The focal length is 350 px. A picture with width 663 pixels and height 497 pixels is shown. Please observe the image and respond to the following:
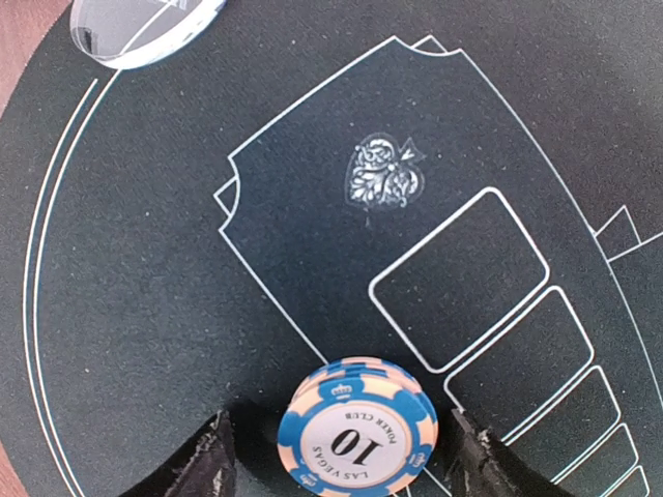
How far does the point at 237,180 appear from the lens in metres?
0.090

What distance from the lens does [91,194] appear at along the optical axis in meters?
0.091

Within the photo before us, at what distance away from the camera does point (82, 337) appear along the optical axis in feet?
0.304

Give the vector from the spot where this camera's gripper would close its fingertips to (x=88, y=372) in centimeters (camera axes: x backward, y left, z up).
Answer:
(-0.1, 8.6, 1.2)

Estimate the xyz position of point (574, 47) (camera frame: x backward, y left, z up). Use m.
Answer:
(-0.087, -0.080, 0.067)

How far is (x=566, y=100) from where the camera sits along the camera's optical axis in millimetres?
88

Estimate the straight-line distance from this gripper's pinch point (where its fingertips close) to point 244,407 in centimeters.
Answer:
2.9

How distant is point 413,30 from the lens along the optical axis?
0.088 m

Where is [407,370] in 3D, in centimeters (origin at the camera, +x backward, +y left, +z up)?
(-9.1, -1.9, -3.4)

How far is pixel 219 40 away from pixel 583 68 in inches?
4.62

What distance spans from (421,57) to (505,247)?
5.8cm

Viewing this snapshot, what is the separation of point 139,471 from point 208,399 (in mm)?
49

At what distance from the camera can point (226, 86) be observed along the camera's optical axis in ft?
0.292

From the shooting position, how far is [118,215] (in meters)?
0.091

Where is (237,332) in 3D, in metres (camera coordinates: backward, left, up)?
(-0.092, 0.027, -0.024)

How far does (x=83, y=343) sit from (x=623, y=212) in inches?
7.21

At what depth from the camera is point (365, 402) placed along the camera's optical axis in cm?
7.8

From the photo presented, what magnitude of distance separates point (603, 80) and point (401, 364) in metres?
0.116

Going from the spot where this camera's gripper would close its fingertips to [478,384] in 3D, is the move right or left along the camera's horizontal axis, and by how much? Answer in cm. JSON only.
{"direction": "right", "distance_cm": 3.9}

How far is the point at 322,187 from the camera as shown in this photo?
9.0 centimetres

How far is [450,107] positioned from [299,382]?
0.284ft

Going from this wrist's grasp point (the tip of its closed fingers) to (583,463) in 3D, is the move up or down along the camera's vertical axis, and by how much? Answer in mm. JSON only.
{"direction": "down", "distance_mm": 28}
